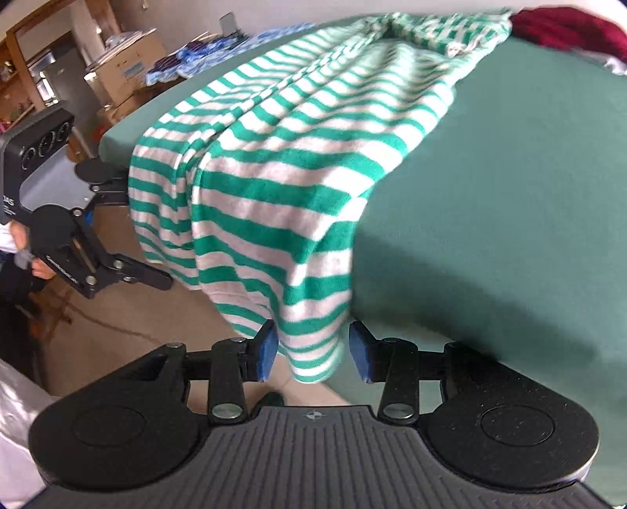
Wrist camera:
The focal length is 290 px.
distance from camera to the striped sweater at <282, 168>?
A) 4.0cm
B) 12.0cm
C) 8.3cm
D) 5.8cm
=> B) 12.0cm
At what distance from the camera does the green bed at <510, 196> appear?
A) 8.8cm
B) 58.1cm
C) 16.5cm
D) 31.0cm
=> A) 8.8cm
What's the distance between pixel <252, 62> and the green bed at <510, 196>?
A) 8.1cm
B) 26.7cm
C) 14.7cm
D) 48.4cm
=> B) 26.7cm
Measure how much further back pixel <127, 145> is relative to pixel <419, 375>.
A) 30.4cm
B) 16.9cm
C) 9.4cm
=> B) 16.9cm
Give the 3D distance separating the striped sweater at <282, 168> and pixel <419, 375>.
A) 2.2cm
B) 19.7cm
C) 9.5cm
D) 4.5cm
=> C) 9.5cm
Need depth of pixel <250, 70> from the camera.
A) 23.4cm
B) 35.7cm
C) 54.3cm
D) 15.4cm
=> A) 23.4cm
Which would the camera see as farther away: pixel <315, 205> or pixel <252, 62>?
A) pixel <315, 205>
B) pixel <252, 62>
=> B) pixel <252, 62>
